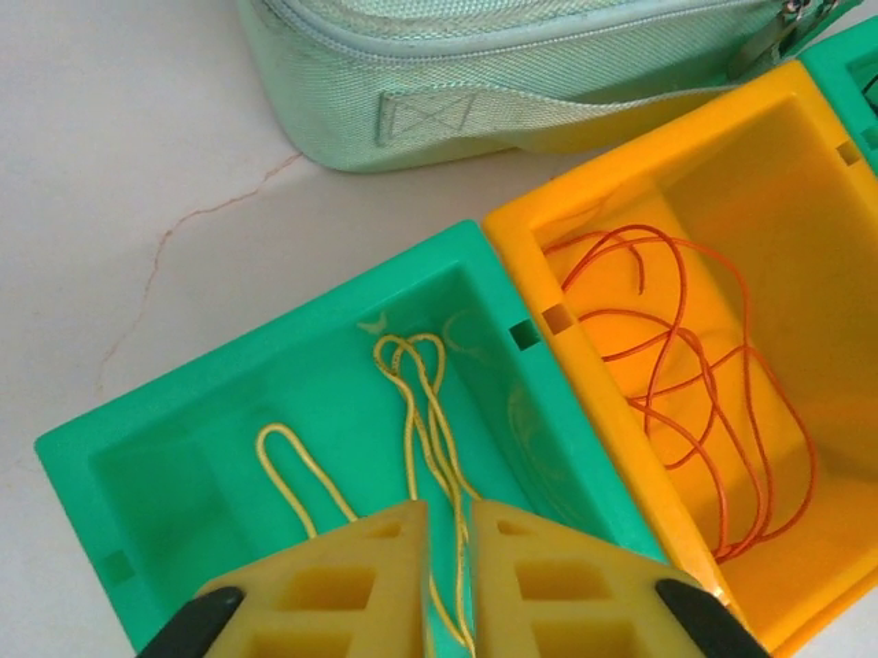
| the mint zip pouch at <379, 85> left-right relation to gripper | left |
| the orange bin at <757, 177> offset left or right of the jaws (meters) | 0.111 to the right |
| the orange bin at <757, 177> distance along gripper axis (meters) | 0.127 |
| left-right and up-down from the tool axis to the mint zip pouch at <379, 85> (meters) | 0.020 to the left, 0.068 up |
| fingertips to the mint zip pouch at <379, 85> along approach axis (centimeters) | 10.7 |
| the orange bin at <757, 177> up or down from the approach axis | up |
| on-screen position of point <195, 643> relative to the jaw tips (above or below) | below |
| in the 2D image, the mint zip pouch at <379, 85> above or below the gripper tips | above |
